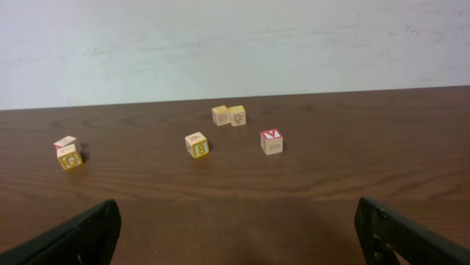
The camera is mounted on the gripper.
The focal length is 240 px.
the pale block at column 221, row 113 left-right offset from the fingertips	1 in to the left
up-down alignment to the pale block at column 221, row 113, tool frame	4 in down
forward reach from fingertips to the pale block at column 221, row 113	15 in
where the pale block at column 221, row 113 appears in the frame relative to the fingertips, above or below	above
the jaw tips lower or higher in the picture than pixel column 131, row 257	higher
